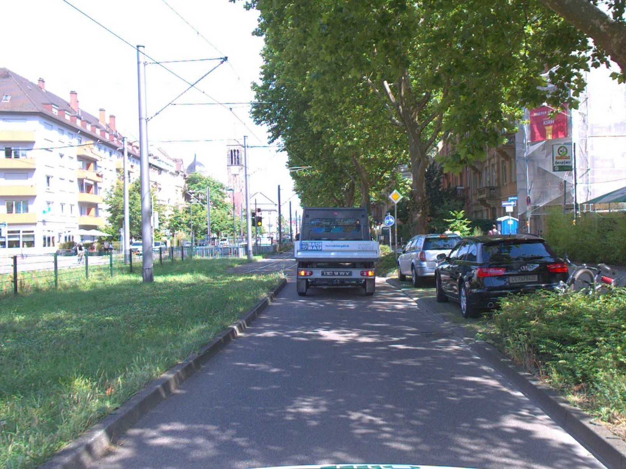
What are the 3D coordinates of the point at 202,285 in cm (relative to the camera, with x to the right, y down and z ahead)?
(-342, 151, 1970)

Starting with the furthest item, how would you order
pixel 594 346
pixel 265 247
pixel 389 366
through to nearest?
pixel 265 247
pixel 389 366
pixel 594 346

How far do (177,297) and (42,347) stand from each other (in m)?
6.82

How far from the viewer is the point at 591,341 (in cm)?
599

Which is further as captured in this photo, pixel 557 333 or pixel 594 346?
pixel 557 333

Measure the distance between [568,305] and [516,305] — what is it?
613mm

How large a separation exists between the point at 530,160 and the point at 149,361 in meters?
38.4

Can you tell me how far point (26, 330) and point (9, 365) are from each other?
380cm

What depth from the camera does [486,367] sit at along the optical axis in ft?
24.2

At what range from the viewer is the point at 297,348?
29.6 feet

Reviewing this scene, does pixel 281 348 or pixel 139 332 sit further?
pixel 139 332

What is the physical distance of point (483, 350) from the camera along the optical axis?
27.2ft

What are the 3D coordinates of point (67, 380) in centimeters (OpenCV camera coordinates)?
(-258, 147, 677)

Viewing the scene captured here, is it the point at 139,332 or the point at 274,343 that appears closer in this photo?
the point at 274,343

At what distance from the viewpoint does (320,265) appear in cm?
1762

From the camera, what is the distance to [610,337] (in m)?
6.03

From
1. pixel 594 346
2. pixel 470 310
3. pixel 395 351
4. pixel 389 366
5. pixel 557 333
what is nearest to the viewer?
pixel 594 346

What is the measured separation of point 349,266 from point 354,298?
1752 mm

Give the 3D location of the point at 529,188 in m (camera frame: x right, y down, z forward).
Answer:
(14.24, -2.90, 41.14)

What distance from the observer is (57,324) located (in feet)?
37.5

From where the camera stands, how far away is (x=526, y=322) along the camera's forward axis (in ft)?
23.7

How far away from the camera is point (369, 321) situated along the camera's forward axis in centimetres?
1180

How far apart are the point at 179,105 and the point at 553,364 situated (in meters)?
17.0
